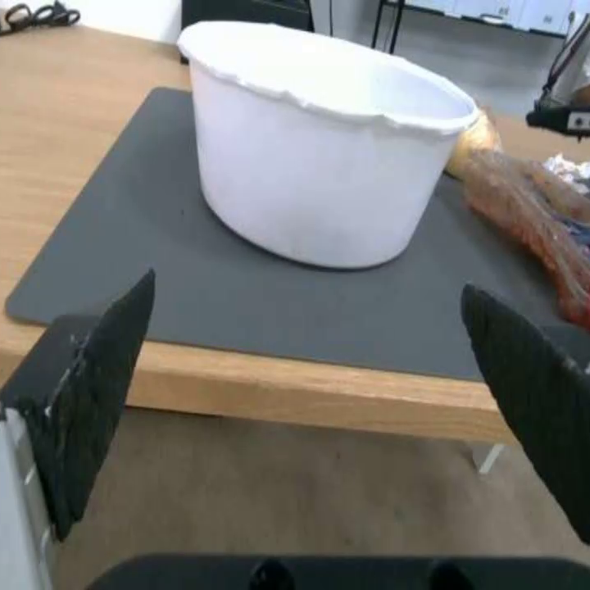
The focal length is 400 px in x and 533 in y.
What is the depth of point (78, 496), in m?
0.085
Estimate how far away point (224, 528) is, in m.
0.963
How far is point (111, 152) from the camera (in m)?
0.372
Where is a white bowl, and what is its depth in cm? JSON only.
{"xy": [326, 136], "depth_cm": 23.9}
